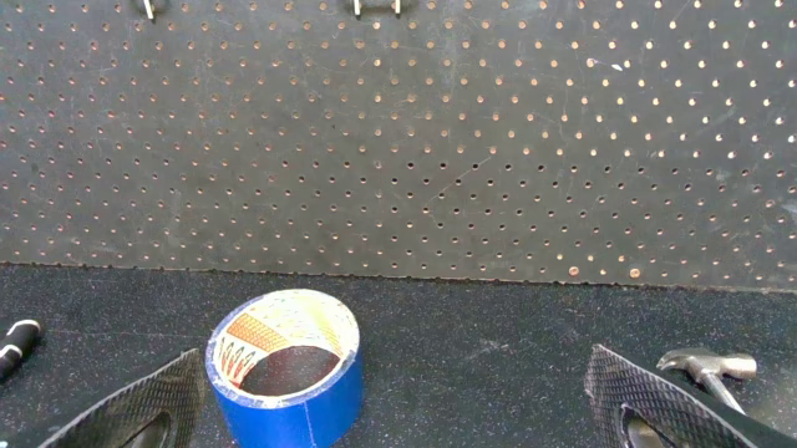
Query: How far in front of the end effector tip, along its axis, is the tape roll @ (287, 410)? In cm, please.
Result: 6.3 cm.
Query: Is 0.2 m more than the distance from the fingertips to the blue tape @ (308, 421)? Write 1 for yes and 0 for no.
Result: 1
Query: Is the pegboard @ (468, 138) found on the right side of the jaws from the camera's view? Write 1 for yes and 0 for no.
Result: 1
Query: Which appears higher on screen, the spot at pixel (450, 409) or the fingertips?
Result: The fingertips.
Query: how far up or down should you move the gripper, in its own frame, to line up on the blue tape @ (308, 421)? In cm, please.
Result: Down: 11.9 cm.
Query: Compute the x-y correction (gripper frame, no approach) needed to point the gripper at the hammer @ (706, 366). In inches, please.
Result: Right: 7.9 in, down: 5.2 in.
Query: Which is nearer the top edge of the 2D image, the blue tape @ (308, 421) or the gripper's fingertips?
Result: The gripper's fingertips.
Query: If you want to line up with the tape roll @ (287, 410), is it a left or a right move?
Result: Left.
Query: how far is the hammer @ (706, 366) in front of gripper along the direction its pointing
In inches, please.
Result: 4.8 in.
